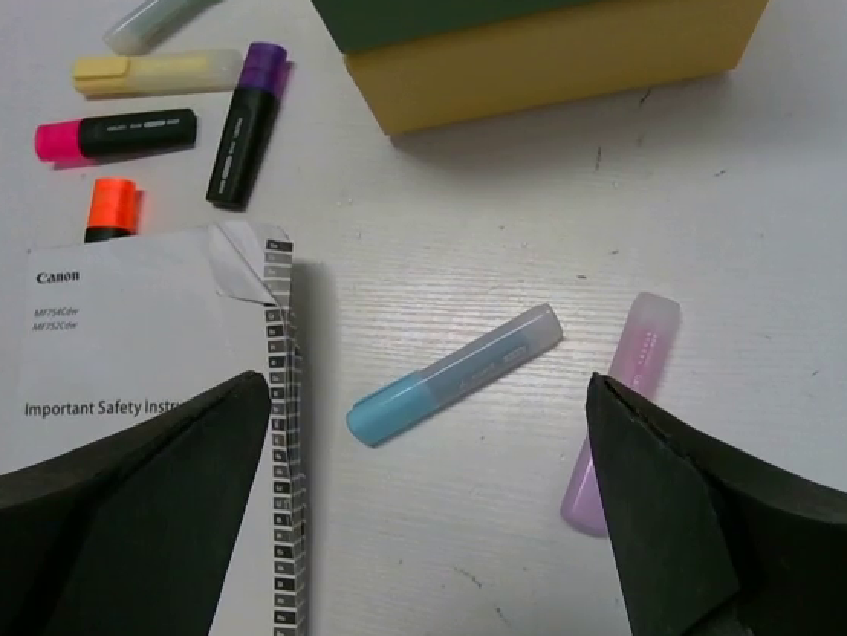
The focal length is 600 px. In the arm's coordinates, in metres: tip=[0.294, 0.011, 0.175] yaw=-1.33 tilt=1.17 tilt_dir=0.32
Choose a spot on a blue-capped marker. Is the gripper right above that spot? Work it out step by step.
Blue-capped marker: at (398, 405)
Spot straight below the gripper: (495, 439)
Offset right in the image ≈ -0.047 m
Offset up in the image ≈ 0.015 m
Image right, in the arm's axes = (cos(yaw), sin(yaw)) = (cos(-1.33), sin(-1.33)) = (0.238, -0.971)
Image up, in the arm's axes = (-sin(yaw), cos(yaw)) = (0.971, 0.238)
Move = offset right * image right + offset up * image up = -0.047 * (0.238, -0.971) + 0.015 * (0.971, 0.238) = (0.003, 0.049) m
Goal = tip + move = (0.294, 0.011) + (0.003, 0.049) = (0.297, 0.060) m
Length of the move = sqrt(0.003^2 + 0.049^2) = 0.049 m
Lined up (within 0.02 m)? 0.049 >= 0.02, so no
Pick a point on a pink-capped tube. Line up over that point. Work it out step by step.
Pink-capped tube: at (653, 321)
Spot straight below the gripper: (495, 439)
Offset right in the image ≈ 0.079 m
Offset up in the image ≈ 0.055 m
Image right, in the arm's axes = (cos(yaw), sin(yaw)) = (cos(-1.33), sin(-1.33)) = (0.238, -0.971)
Image up, in the arm's axes = (-sin(yaw), cos(yaw)) = (0.971, 0.238)
Move = offset right * image right + offset up * image up = 0.079 * (0.238, -0.971) + 0.055 * (0.971, 0.238) = (0.072, -0.064) m
Goal = tip + move = (0.294, 0.011) + (0.072, -0.064) = (0.366, -0.053) m
Length of the move = sqrt(0.072^2 + (-0.064)^2) = 0.096 m
Lined up already (within 0.02 m)? 0.096 >= 0.02, so no
